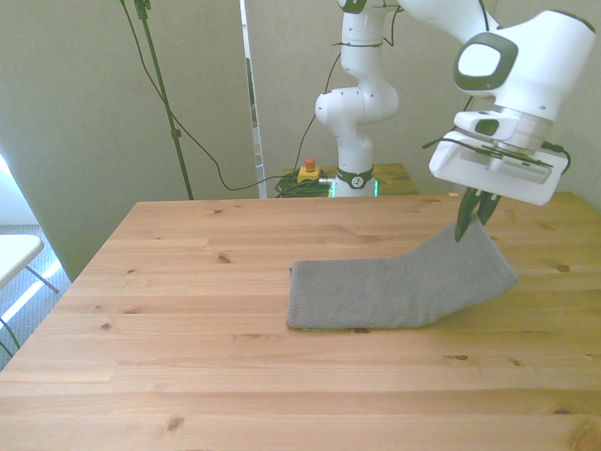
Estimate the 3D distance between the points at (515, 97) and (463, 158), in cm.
10.4
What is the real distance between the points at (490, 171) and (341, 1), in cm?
52.1
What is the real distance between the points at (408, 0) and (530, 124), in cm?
34.0
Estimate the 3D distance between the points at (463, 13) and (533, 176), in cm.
33.5
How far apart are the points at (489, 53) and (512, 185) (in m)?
0.201
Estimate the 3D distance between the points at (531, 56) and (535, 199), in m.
0.215
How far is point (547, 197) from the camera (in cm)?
57.7
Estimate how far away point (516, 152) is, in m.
0.549
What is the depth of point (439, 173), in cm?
57.0
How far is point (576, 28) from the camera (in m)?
0.465
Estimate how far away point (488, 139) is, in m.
0.537
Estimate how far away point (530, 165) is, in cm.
56.0
